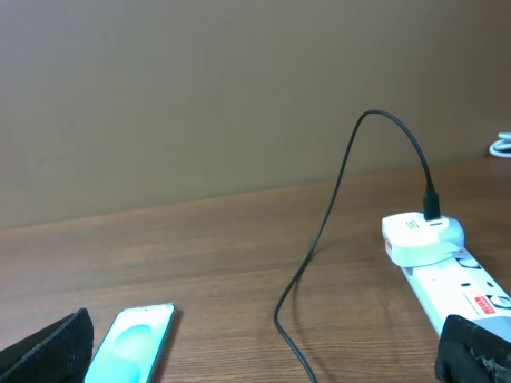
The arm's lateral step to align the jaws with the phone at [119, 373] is 13.2cm to the left.
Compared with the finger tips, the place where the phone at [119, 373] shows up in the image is lower.
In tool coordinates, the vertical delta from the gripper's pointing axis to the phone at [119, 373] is 20.4cm down.
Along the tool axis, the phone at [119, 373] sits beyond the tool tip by 15.5cm.
